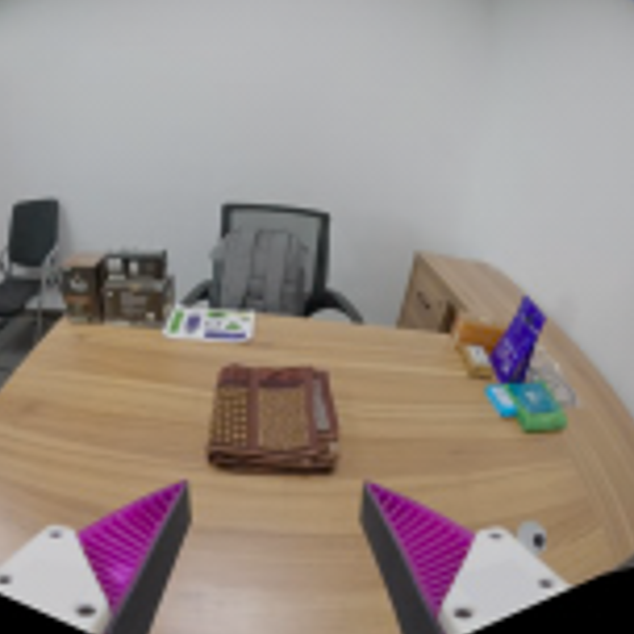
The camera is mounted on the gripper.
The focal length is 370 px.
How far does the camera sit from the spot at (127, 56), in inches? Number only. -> 52.1
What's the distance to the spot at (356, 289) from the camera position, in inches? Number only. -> 81.8
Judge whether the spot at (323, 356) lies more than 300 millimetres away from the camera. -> yes
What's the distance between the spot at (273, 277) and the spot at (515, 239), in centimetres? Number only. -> 117.9
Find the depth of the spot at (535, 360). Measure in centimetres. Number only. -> 88.6
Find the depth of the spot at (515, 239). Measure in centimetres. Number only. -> 154.5
